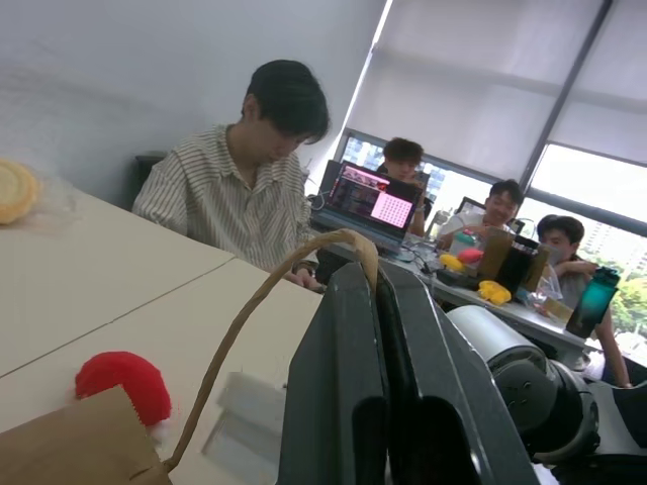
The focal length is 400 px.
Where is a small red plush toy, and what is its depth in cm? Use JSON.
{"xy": [108, 369], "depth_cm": 31.0}
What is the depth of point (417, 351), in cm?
6.3
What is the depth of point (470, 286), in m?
1.196
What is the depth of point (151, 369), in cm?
32.5
